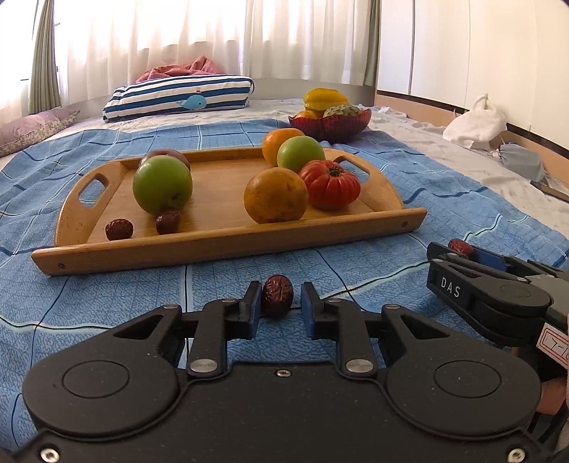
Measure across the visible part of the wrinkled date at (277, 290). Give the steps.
True span: about 2.6 cm
Opposite edges: (277, 274), (277, 319)
Span in the image = 319 - 274 = 45 px
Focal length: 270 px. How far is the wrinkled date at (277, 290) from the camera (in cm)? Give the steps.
Depth = focal length * true span / span in the image = 270 * 2.6 / 45 = 15.6 cm
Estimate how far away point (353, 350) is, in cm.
6.6
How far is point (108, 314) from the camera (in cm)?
14.0
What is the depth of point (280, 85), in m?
1.584
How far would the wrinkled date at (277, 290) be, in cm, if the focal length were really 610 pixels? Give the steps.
Depth = focal length * true span / span in the image = 610 * 2.6 / 45 = 35.2 cm
